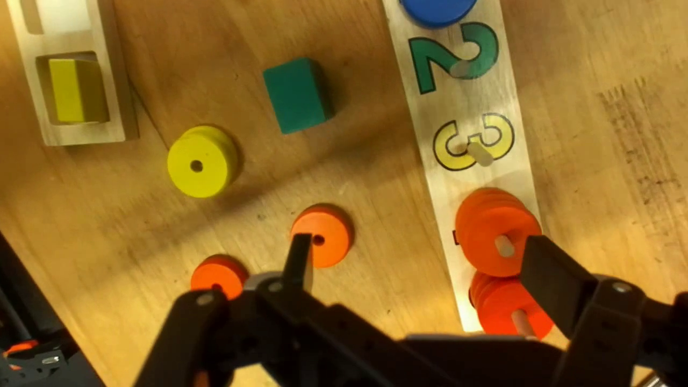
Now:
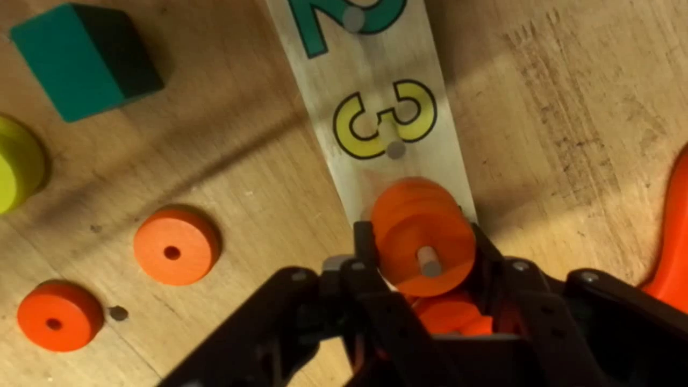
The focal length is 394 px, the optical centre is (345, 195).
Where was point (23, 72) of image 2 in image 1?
[239, 99]
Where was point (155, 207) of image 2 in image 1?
[308, 205]
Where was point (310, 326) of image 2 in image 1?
on the gripper
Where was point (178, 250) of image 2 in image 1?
[323, 238]
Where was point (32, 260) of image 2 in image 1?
[208, 238]
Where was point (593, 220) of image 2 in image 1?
[669, 249]
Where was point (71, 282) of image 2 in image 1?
[233, 258]
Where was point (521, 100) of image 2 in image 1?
[610, 143]
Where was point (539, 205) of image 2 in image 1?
[621, 231]
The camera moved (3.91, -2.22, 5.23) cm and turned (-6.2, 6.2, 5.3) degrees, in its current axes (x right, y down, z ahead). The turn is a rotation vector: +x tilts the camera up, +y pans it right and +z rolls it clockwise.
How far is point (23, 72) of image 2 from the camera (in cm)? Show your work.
Match in image 1: (239, 99)
Lens distortion: small
Corrected for the turn = (239, 99) rotated by (6.2, -6.2, -5.3) degrees = (176, 61)
Disparity in x = 176 − 23 = 153 px
Pixels from centre = 176 − 345 = -169 px
Depth = (focal length × move right − pixels from centre × move ahead) / disparity = (394 × 3.91 − (-169) × 5.23) / 153 = (1540.54 − (-883.87)) / 153 = 2424.41 / 153 = 15.8 cm
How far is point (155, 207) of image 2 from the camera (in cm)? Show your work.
Match in image 1: (308, 205)
Lens distortion: small
Corrected for the turn = (308, 205) rotated by (6.2, -6.2, -5.3) degrees = (263, 168)
Disparity in x = 263 − 155 = 108 px
Pixels from centre = 263 − 345 = -82 px
Depth = (focal length × move right − pixels from centre × move ahead) / disparity = (394 × 3.91 − (-82) × 5.23) / 108 = (1540.54 − (-428.86)) / 108 = 1969.4 / 108 = 18.2 cm
